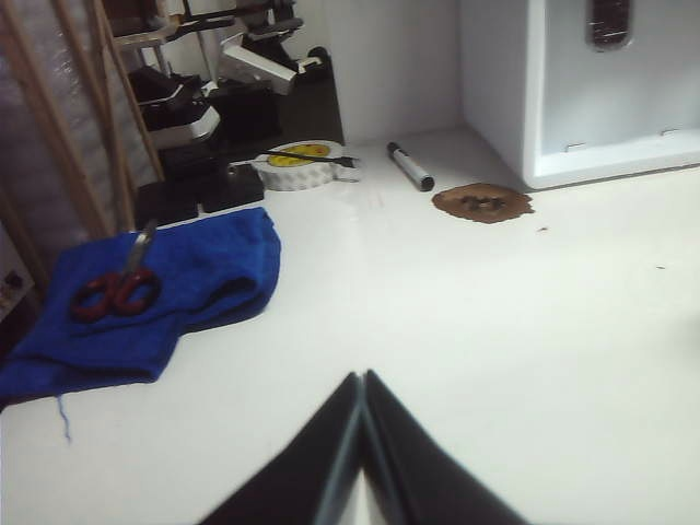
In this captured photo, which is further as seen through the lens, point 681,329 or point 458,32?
point 458,32

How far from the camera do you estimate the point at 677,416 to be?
270mm

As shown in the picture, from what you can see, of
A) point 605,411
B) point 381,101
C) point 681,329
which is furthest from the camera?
point 381,101

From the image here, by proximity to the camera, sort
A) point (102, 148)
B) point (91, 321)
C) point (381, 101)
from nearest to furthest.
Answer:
point (91, 321), point (381, 101), point (102, 148)

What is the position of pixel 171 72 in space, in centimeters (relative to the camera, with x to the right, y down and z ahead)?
(-154.7, -157.4, 409.6)

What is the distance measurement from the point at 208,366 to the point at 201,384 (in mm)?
16

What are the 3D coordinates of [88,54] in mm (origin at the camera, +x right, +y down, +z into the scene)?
(-1095, -848, 2010)

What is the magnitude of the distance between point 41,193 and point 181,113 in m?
1.193

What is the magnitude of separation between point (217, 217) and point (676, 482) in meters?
0.419

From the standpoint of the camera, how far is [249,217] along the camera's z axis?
483mm

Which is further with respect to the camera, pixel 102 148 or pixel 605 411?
pixel 102 148

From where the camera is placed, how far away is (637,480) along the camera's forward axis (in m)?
0.243

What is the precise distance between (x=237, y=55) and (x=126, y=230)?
3409mm

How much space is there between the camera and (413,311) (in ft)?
1.233

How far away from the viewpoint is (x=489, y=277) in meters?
0.398

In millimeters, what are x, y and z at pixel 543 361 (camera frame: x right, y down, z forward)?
(116, 62, 316)

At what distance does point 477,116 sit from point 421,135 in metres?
0.097

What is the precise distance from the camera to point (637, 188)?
19.12 inches

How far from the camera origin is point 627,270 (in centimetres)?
38.2

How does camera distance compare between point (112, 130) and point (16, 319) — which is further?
point (112, 130)

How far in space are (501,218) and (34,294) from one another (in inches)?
78.08

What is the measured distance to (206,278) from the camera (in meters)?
0.401

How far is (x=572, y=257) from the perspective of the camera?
0.405m
